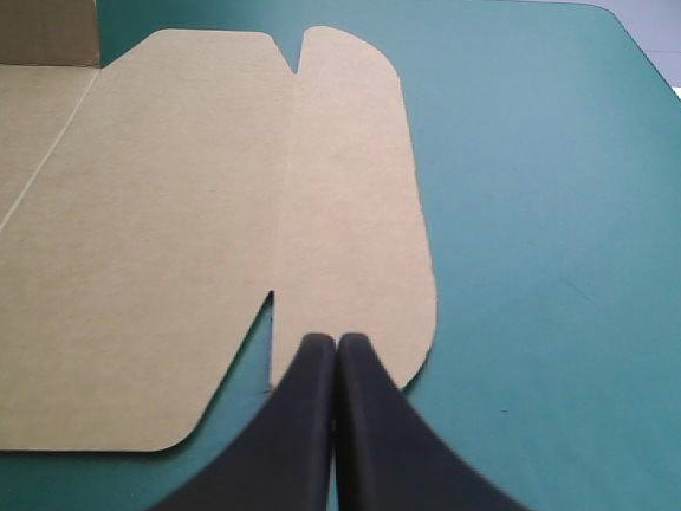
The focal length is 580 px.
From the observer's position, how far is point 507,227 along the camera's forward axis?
0.41 m

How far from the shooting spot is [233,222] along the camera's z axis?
39.1cm

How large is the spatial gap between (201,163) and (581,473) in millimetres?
316

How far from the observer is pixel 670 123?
522mm

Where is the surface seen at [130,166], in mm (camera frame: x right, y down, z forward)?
(-156, -66, 429)

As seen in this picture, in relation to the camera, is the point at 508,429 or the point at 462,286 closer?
the point at 508,429

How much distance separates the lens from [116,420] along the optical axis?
28.8 centimetres

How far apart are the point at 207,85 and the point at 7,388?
0.32 metres

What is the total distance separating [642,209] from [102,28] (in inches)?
20.62

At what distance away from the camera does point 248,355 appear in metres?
0.32

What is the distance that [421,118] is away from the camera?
505 millimetres

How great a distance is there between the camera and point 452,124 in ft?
1.64

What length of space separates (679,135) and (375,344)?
0.36m

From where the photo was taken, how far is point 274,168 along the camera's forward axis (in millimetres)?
442

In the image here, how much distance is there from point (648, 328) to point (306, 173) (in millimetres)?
248

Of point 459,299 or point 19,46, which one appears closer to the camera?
point 459,299

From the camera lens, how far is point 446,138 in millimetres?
485

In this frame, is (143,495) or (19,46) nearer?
(143,495)

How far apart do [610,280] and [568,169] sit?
11.7 centimetres

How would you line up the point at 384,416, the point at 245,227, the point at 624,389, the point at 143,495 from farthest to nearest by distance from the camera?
the point at 245,227 > the point at 624,389 > the point at 143,495 > the point at 384,416

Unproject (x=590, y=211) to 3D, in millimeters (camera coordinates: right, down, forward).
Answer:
(182, -33, 431)

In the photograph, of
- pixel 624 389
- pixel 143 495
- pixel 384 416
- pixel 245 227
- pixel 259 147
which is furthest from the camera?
pixel 259 147

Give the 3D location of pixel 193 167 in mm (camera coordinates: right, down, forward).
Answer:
(-110, -66, 434)
